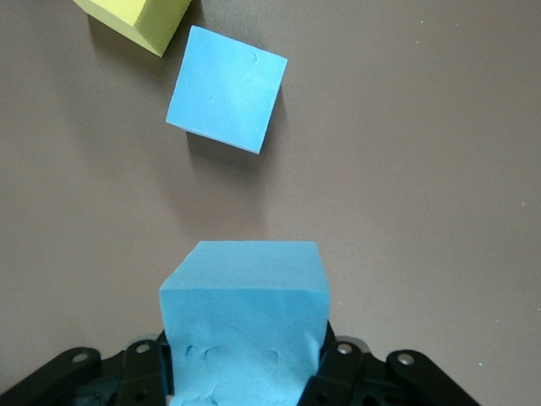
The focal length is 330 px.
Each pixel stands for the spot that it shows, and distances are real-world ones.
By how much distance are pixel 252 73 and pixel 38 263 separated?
0.756 feet

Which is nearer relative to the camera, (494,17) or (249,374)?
(249,374)

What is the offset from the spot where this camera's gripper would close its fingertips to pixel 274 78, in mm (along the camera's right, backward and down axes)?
(11, -35, -141)

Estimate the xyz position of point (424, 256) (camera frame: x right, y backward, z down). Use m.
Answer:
(0.131, -0.283, 0.043)

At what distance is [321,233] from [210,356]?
0.566ft

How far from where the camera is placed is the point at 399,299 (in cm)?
28.7

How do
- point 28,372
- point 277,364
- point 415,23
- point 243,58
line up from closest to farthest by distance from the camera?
point 277,364
point 243,58
point 415,23
point 28,372

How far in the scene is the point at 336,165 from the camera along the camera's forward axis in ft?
0.880

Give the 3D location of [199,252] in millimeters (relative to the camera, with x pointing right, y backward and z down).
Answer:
(-34, -150, 21)

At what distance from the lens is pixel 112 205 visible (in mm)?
263

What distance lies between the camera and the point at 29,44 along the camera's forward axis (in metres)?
0.244

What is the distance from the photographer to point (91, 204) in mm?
262

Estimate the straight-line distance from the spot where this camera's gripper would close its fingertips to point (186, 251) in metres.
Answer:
0.126

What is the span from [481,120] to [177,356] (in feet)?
0.937

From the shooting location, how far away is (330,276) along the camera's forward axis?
28.0 centimetres

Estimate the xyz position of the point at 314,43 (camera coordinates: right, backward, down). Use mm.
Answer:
(33, -254, -127)

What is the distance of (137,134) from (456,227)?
27.6 cm

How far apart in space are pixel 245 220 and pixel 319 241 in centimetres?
6.4

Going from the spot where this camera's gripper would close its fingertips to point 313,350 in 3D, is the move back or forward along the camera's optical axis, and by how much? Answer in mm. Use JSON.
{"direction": "back", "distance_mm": 47}

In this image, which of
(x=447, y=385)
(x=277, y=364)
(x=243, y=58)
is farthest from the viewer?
(x=243, y=58)

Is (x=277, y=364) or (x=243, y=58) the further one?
(x=243, y=58)

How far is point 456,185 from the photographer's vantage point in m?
0.276

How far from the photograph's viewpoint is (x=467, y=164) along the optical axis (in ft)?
0.897

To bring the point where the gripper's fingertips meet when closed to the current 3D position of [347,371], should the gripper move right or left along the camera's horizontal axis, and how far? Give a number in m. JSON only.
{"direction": "right", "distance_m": 0.033}

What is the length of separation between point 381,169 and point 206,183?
0.472 feet

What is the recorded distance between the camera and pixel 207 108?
0.200m

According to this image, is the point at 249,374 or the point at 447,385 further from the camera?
the point at 249,374
